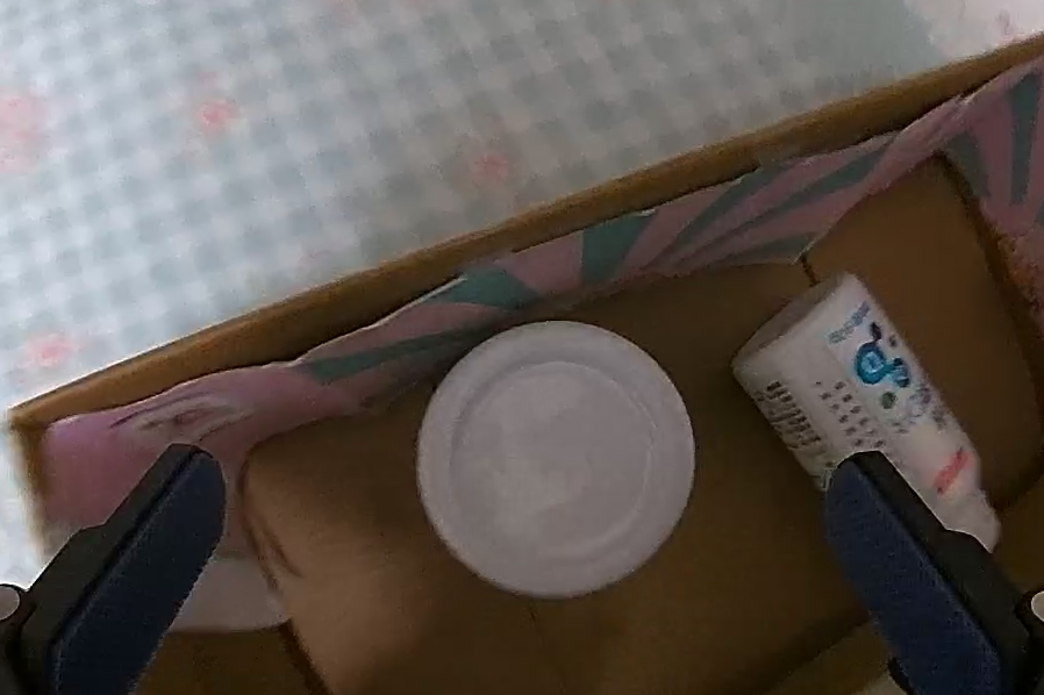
<question>In a horizontally flipped copy of this photo, which side would the white pill bottle at [866, 407] be on compared with the white-lidded jar, left or right?</question>
<answer>left</answer>
<question>Looking at a transparency of this image from the side where it reads correctly, is the white pill bottle at [866, 407] to the left or right?</question>
<answer>right</answer>
<question>Is the open cardboard box at [145, 384]'s pixel x-coordinate less than half the image width?</question>
<answer>yes</answer>
